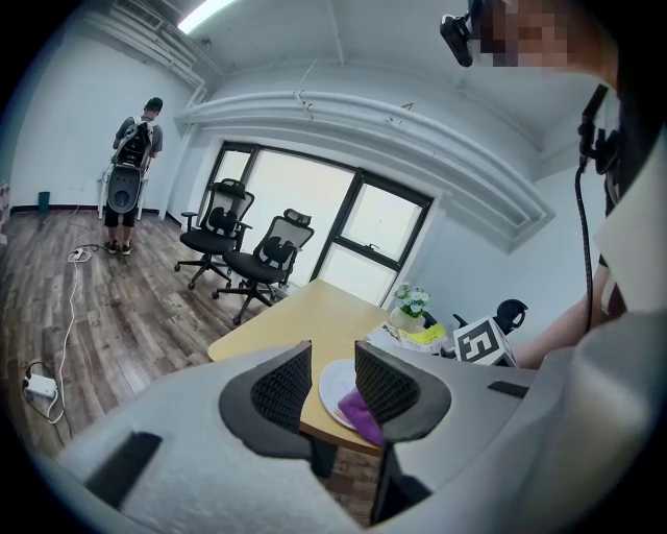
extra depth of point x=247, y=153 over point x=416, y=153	0.81 m
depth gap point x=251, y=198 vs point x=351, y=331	1.18 m
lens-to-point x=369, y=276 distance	1.93 m
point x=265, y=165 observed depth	2.08 m
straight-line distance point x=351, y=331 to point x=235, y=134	3.03 m
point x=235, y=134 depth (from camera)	1.78 m
